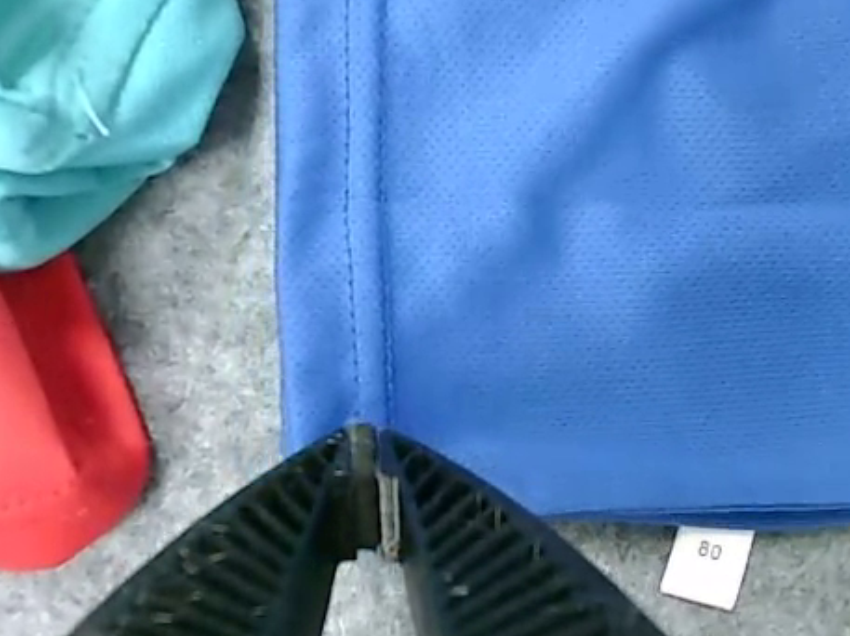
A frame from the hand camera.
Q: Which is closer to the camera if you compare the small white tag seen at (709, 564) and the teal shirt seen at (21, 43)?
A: the teal shirt
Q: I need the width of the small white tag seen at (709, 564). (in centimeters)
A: 1.4 centimeters
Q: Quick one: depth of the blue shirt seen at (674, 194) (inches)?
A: 5.8 inches
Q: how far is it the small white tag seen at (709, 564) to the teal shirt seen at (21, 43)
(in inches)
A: 5.6 inches
